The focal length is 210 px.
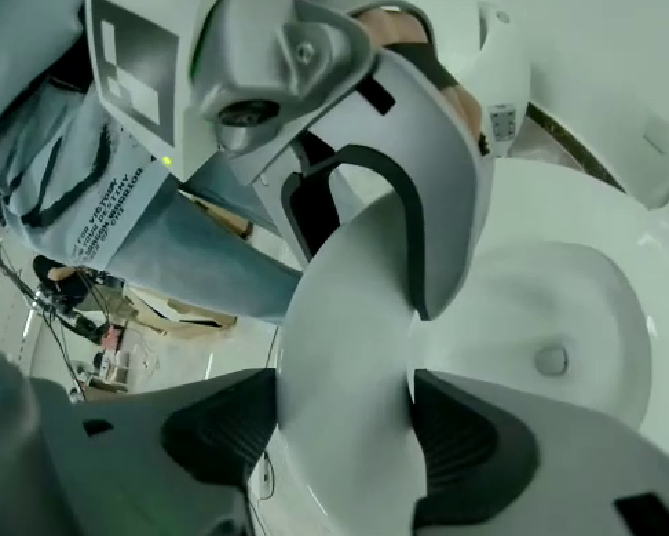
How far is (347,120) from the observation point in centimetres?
7.8

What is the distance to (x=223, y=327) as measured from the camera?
119.1cm

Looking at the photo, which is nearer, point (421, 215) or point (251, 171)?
point (421, 215)

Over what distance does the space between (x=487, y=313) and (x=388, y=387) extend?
48.5cm

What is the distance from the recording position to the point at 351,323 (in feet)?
0.211

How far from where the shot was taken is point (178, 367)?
1412 millimetres

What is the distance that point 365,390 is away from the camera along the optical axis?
61mm

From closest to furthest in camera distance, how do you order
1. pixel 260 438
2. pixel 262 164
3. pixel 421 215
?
pixel 260 438, pixel 421 215, pixel 262 164

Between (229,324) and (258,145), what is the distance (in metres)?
1.301

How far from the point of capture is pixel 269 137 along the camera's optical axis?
0.097 meters

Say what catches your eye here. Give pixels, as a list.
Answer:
- toilet bowl [571,331]

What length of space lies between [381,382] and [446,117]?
94 millimetres

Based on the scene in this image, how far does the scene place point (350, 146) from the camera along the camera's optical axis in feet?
0.280

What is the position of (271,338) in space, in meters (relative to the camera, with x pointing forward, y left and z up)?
(0.962, 0.304, -0.337)

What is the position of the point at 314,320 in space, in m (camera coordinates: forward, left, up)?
(0.065, 0.006, -0.017)

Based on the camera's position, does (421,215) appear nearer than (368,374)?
No

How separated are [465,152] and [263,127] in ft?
0.300

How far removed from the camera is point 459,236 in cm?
8.3
